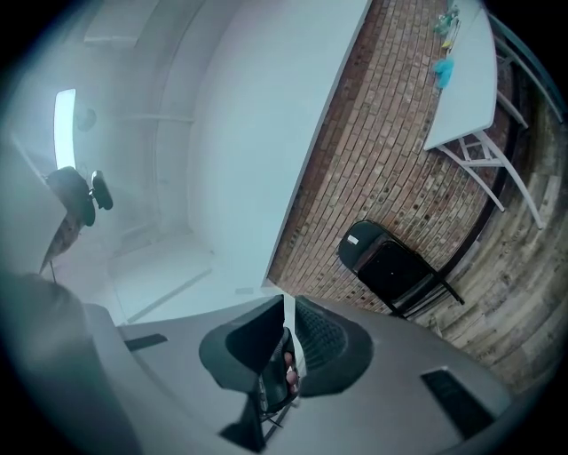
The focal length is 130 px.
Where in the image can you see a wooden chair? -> Not found.
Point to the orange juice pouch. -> Orange juice pouch not visible.
Find a chair and give the pixel. -> (x=390, y=267)
